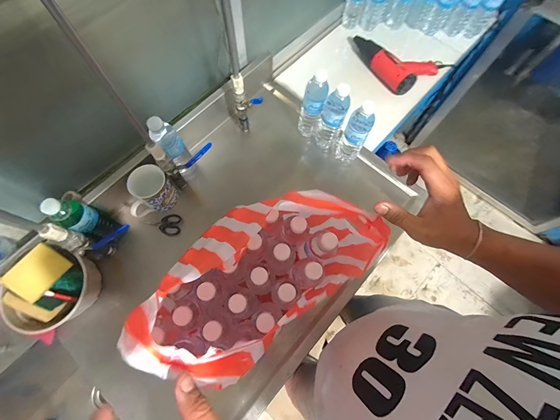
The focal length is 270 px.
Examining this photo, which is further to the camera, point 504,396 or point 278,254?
point 278,254

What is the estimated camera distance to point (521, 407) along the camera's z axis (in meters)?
0.205

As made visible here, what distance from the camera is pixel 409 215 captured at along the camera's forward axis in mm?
350

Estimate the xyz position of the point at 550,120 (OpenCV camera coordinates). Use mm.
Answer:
(1773, -583, 1797)

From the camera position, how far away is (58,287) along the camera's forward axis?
602 mm

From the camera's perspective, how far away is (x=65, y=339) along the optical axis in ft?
2.013

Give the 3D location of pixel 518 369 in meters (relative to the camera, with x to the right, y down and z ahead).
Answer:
(0.195, 0.130, 0.224)

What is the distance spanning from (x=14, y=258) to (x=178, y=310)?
417 millimetres

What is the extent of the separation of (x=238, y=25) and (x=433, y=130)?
177.4cm

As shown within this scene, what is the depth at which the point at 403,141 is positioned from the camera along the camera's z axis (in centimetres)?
182.8

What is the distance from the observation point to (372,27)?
1006 millimetres

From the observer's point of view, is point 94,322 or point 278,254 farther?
point 94,322

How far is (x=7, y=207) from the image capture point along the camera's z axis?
567mm

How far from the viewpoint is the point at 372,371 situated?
359 millimetres

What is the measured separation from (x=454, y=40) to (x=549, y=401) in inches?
47.76

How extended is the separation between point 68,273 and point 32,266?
6.6 centimetres

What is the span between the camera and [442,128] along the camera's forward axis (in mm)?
1946

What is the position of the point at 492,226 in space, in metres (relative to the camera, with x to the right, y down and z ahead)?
(1.262, 0.097, 1.632)

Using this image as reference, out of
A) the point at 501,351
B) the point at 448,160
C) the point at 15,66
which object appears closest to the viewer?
the point at 501,351

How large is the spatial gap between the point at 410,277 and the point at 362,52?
115.3 cm

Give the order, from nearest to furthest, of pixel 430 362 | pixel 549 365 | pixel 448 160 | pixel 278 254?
pixel 549 365
pixel 430 362
pixel 278 254
pixel 448 160

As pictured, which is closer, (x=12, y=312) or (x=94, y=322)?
(x=12, y=312)

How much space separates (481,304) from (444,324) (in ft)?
4.617
